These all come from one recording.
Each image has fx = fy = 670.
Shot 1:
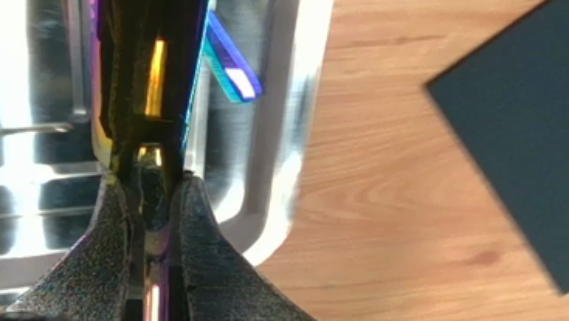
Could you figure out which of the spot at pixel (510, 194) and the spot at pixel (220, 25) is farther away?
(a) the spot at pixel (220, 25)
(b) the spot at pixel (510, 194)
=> b
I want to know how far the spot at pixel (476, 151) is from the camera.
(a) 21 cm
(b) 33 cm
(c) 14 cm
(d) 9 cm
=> b
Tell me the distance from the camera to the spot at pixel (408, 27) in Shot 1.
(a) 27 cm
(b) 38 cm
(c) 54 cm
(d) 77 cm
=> a
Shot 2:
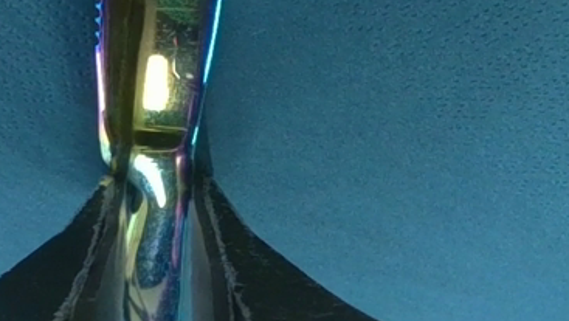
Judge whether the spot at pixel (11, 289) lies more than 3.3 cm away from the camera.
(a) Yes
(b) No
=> a
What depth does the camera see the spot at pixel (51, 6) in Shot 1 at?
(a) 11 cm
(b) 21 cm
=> b
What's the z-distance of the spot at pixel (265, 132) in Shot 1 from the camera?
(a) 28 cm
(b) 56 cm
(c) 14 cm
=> a
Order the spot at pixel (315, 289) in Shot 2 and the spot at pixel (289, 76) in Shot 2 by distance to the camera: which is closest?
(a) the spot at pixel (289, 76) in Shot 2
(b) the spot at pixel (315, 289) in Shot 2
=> b
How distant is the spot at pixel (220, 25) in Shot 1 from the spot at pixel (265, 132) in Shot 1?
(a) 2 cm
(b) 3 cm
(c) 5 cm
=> c
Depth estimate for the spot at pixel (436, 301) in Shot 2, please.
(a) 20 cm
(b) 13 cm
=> a
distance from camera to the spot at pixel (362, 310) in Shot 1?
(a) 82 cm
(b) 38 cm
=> b
